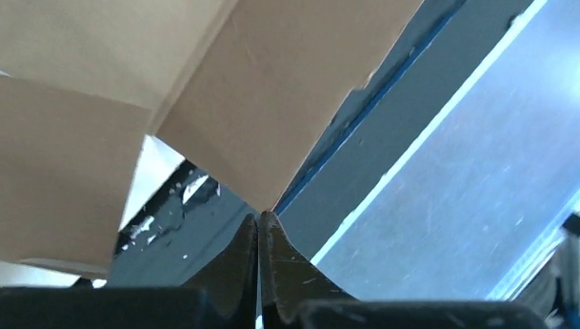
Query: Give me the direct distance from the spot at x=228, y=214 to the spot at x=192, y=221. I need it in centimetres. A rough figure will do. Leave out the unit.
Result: 2
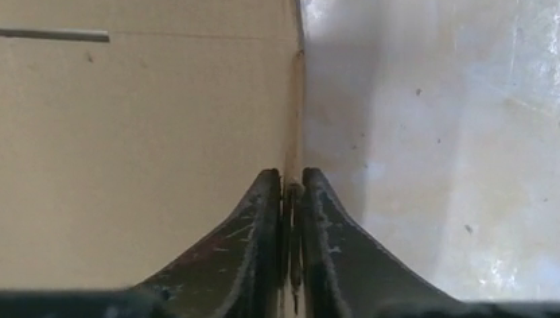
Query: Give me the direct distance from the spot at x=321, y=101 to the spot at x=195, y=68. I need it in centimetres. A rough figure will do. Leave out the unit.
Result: 4
